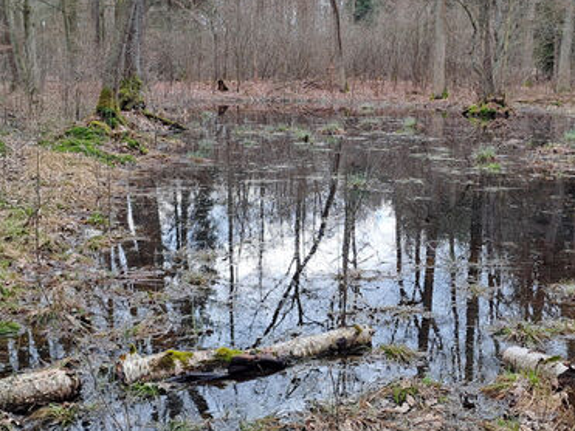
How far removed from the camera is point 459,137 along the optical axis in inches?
729

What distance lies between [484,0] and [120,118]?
39.2ft

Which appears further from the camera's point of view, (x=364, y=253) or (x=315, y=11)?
(x=315, y=11)

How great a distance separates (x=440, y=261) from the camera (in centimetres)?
725

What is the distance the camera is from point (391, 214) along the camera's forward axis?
9571mm

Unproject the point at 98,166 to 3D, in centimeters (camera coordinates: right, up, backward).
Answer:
(-329, 87, -1210)

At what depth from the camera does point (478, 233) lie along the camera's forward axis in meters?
8.36

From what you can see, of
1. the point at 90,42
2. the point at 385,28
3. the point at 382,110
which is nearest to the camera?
the point at 90,42

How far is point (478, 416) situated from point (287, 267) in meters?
3.45

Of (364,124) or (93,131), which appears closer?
(93,131)

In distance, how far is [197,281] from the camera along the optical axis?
262 inches

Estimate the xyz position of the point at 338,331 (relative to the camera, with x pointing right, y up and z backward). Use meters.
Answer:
(0.40, -0.88, -5.06)

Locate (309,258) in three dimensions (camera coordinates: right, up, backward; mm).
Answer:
(258, -479, -7497)

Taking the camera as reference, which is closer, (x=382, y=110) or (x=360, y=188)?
(x=360, y=188)

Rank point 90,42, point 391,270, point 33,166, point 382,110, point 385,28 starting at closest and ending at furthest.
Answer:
point 391,270
point 33,166
point 90,42
point 382,110
point 385,28

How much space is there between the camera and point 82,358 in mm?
4844

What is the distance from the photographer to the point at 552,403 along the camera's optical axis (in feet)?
12.7

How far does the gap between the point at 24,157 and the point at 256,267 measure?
251 inches

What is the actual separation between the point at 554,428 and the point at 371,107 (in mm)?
24021

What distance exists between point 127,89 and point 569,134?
38.6ft

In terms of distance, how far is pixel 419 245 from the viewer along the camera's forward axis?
7876 millimetres

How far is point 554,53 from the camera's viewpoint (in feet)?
115

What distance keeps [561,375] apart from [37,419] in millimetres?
3054
